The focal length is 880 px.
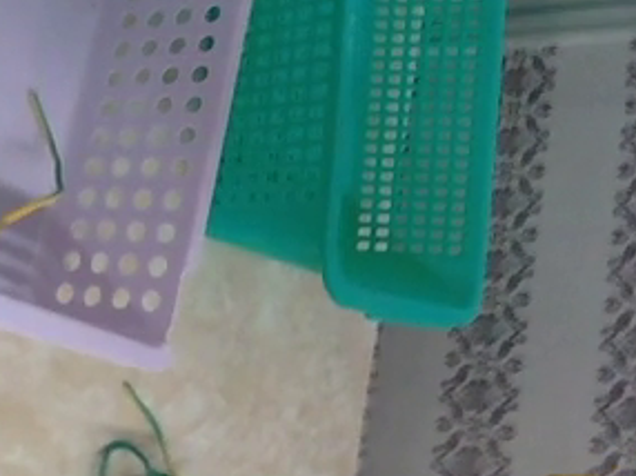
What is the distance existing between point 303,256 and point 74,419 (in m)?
0.140

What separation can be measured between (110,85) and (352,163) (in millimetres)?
301

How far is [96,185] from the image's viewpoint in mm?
387

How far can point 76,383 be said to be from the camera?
1.364ft

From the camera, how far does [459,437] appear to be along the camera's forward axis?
770 mm

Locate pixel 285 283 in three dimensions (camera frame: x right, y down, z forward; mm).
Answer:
(-23, 32, 602)

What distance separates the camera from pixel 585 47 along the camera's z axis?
2.719 feet

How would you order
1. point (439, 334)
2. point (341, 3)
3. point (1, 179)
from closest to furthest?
1. point (1, 179)
2. point (341, 3)
3. point (439, 334)

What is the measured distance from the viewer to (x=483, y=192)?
64.8 centimetres

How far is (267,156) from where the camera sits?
18.22 inches

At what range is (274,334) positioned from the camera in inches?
23.12

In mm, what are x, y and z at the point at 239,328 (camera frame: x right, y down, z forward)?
(-50, 57, 548)

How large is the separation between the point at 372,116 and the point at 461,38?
8.6 cm

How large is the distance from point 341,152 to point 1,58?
0.520 ft

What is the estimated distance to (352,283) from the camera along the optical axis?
444 mm

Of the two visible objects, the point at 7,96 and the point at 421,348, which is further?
the point at 421,348

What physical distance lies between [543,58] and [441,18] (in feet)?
0.670

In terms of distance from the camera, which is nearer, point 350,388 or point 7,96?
point 7,96

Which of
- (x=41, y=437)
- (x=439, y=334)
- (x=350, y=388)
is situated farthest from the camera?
(x=439, y=334)

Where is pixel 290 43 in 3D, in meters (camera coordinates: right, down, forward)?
(-0.015, -0.100, 0.463)

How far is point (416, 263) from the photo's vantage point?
65.0 cm

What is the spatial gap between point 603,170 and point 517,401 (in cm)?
21.8

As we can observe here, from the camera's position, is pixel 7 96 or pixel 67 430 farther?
pixel 67 430
